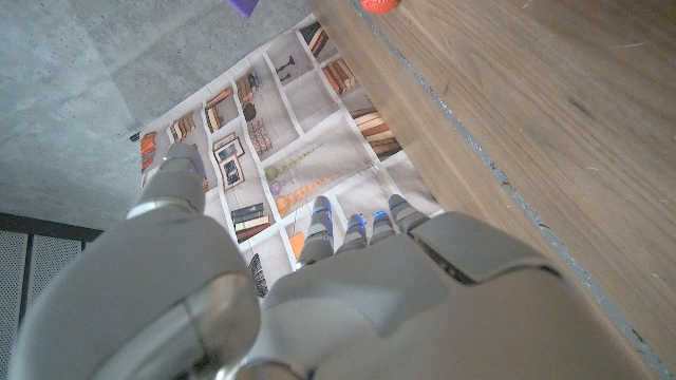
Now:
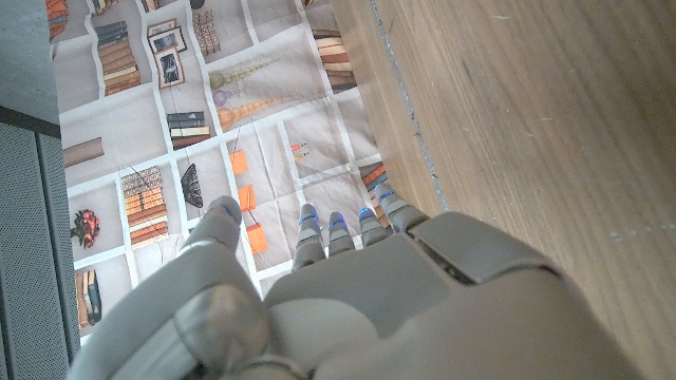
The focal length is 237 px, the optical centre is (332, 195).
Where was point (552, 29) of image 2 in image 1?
out of view
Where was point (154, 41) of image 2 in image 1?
[219, 153]
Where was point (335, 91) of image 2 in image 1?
[381, 158]
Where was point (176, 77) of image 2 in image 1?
[237, 178]
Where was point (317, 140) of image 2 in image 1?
[372, 208]
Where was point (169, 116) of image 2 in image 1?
[233, 213]
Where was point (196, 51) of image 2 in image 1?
[252, 152]
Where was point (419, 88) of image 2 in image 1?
[499, 137]
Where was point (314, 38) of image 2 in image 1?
[352, 118]
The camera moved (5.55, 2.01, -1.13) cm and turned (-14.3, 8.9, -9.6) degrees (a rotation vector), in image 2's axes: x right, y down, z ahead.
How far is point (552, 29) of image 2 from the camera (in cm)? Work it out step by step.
In image 1: out of view, so can't triangulate
Depth ≈ 12.6 cm
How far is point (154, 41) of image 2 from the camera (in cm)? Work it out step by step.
In image 1: (219, 153)
Lens distortion: small, but non-square pixels can throw off triangulation
Depth ≈ 68.1 cm
